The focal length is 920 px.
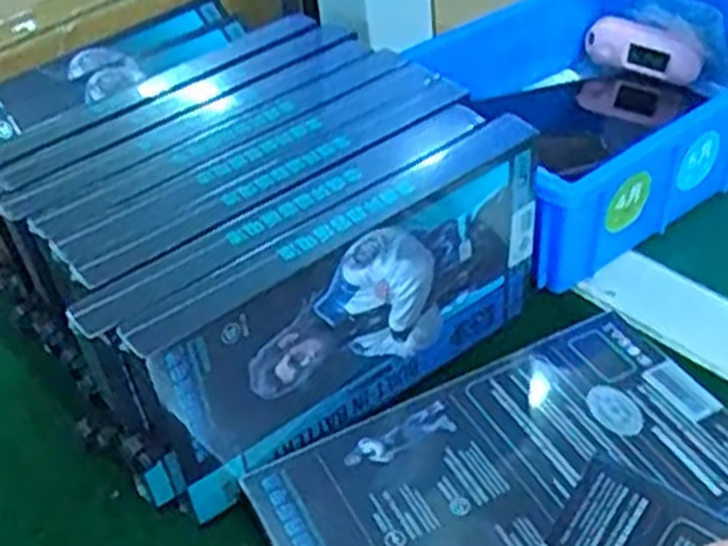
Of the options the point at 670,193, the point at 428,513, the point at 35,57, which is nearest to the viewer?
the point at 428,513

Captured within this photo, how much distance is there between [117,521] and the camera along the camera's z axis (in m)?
0.343

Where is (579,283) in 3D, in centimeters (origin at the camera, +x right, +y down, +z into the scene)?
(9.6, 0.5, 41.1)

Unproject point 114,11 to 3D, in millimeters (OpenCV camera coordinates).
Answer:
(-131, -138, 486)

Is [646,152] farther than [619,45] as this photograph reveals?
No

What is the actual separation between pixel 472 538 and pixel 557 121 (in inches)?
11.53

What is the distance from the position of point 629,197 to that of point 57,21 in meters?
0.301

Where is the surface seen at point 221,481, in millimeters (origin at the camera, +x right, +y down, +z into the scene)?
(-50, 73, 325)

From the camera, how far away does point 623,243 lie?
41.5cm

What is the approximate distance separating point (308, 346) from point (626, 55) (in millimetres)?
289

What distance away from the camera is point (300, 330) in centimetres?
31.1

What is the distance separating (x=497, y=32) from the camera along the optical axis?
48.3cm

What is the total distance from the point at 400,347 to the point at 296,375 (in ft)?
0.162

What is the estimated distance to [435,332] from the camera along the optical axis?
364mm

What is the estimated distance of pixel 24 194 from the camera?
34.5 cm

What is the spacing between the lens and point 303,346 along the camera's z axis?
0.316m

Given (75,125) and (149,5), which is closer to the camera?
(75,125)

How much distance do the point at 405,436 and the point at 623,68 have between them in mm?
277

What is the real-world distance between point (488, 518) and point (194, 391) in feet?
0.349

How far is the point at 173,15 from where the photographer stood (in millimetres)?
492

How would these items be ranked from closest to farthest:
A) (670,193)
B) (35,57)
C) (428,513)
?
(428,513) < (670,193) < (35,57)

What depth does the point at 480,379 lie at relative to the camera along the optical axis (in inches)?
14.05

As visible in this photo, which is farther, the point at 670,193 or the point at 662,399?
the point at 670,193
